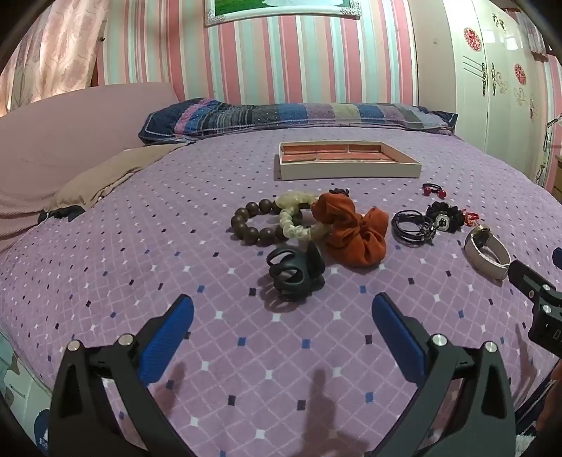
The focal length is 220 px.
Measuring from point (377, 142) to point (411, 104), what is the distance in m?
1.592

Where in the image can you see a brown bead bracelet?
(242, 220)

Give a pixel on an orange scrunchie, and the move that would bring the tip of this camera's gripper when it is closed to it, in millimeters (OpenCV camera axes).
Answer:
[351, 232], offset (71, -33, 78)

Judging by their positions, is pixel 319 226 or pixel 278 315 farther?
pixel 319 226

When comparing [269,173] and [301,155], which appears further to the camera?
[301,155]

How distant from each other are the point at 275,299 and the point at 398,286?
12.1 centimetres

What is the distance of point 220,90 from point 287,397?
2.073 m

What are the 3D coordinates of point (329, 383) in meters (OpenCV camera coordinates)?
(0.036, 0.113, 0.129)

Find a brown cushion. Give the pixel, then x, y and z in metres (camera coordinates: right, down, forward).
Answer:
(105, 176), at (-0.662, -0.205, 0.599)

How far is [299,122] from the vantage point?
113.6 cm

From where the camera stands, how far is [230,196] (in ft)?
1.261

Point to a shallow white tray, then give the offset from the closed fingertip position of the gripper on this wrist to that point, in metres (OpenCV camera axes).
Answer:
(348, 171), offset (0.139, -0.157, 0.294)

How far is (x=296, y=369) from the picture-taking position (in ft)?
0.460

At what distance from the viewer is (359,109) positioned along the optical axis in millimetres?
1126

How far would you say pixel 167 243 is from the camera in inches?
10.65

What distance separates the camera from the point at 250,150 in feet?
2.368

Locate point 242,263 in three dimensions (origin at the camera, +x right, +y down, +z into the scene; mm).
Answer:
(-41, 35, 229)

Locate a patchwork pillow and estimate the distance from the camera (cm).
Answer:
(299,116), 113.6 cm

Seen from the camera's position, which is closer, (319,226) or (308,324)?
(308,324)

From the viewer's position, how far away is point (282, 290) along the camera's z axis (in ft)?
0.589

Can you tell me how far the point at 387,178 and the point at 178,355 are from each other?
0.481 m

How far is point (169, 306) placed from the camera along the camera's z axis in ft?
0.613

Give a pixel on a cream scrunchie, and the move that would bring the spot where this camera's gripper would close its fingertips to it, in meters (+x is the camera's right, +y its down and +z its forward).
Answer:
(293, 218), offset (0.016, -0.050, 0.135)
